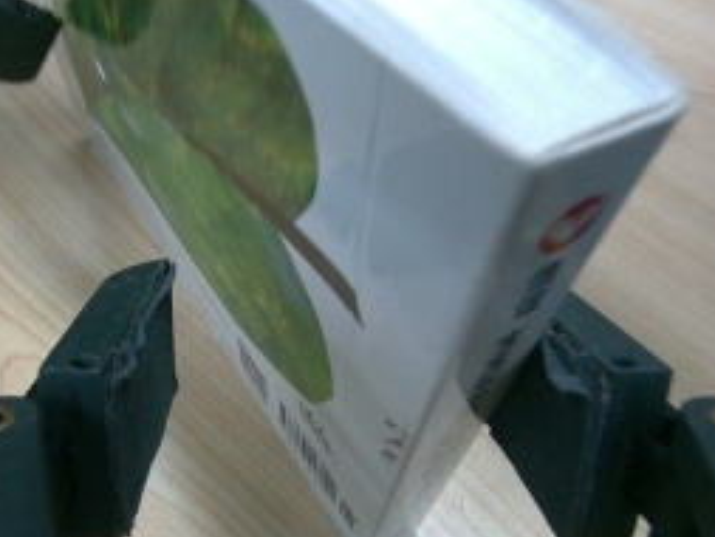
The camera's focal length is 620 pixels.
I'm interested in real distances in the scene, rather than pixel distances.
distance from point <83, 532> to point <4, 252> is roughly 14.8 centimetres
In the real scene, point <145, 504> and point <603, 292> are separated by 14.8 centimetres, point to point.
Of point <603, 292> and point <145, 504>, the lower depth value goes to point <145, 504>.
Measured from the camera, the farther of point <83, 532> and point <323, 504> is point <323, 504>.
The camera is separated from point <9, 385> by 16.0 centimetres.
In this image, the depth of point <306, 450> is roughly 14.0 centimetres.
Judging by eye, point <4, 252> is 18.7 centimetres from the camera.
